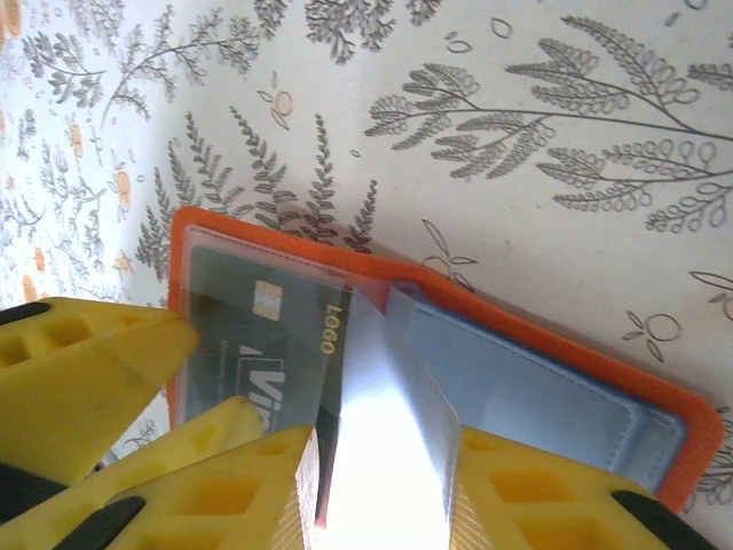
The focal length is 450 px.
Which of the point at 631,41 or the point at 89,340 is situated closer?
the point at 631,41

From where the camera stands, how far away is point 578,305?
9.7cm

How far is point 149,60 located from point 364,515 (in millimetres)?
193

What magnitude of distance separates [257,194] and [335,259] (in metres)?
0.05

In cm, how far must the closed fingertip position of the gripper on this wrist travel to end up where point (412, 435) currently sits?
2.1

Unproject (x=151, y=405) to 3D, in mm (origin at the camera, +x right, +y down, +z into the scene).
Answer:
(-123, 73, 249)

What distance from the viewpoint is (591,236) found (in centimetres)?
9.3

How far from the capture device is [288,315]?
0.13m

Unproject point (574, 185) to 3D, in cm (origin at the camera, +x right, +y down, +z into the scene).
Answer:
(4.3, -1.9, 9.3)

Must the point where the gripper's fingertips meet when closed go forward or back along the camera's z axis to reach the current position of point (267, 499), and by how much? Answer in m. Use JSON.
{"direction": "back", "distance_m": 0.029}

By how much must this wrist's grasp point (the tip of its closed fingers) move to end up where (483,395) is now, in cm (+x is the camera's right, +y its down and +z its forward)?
(2.6, -0.6, 1.4)

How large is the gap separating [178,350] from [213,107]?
0.299 ft

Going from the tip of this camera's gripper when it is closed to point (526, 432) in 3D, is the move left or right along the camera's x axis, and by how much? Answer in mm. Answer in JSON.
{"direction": "right", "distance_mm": 35}

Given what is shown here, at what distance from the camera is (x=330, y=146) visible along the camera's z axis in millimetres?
133

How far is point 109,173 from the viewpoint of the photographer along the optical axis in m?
0.23

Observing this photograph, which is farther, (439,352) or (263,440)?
(439,352)

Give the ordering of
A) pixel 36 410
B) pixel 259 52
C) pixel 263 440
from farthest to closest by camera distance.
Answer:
pixel 259 52
pixel 36 410
pixel 263 440

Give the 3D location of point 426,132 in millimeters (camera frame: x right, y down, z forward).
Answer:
(14, -36, 113)

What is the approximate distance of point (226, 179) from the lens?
0.17 meters

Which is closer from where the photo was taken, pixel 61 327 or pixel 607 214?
pixel 607 214

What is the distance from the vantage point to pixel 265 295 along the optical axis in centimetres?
13.2

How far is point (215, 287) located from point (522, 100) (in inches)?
3.93

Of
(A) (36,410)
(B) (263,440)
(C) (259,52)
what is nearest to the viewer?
(B) (263,440)

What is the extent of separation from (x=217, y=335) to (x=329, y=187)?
59 millimetres

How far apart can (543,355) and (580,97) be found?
5.5cm

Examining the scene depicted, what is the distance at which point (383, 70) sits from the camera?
0.12 m

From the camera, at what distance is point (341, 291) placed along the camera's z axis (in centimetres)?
12.3
